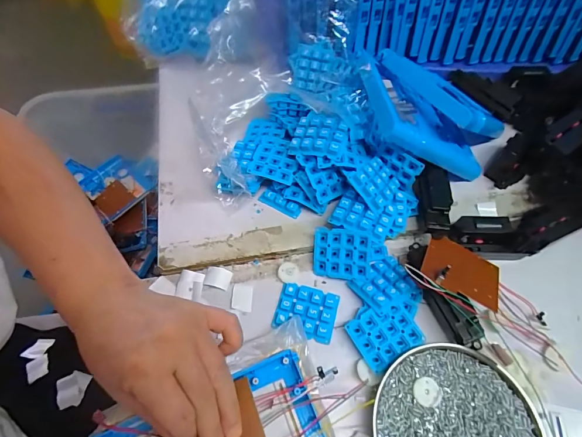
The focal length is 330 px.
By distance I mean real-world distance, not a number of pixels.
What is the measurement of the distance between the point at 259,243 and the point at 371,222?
0.12m

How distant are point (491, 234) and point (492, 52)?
0.965ft

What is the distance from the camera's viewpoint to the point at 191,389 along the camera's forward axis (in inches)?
8.85

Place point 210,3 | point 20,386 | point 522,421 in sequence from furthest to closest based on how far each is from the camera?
point 210,3
point 20,386
point 522,421

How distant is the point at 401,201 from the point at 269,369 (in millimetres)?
216

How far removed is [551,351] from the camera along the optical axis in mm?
316

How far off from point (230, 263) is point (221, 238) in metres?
0.03

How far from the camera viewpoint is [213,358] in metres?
0.24

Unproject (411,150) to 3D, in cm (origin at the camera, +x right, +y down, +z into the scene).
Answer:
(12.2, -6.9, 33.7)

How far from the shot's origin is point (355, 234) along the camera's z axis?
33.5 centimetres

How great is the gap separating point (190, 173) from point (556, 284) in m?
0.46

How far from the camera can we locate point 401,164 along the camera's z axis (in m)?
0.35

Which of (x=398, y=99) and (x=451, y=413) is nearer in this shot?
(x=451, y=413)

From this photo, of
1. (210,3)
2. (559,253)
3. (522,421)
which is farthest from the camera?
(210,3)

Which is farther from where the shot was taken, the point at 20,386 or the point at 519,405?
the point at 20,386

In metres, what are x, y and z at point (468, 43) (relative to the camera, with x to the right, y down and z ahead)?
(0.250, -0.246, 0.468)

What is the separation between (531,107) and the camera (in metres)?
0.43

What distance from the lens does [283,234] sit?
0.36 metres

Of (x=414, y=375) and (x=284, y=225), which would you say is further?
(x=284, y=225)

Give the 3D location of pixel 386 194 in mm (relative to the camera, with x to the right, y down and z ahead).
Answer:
(97, -24, 340)

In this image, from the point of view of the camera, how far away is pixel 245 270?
0.36 m

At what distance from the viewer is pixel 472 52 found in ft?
1.56

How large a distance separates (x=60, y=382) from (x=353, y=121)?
0.41 meters
